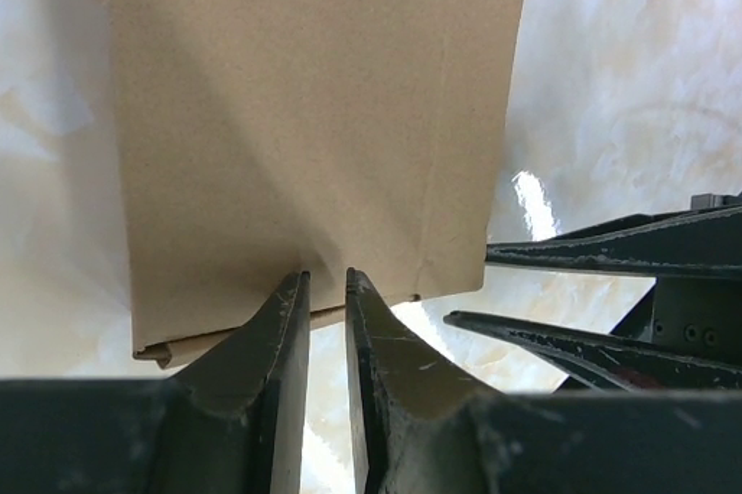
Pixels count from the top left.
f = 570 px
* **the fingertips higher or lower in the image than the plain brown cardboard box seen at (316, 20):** lower
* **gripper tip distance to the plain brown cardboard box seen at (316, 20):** 3 in
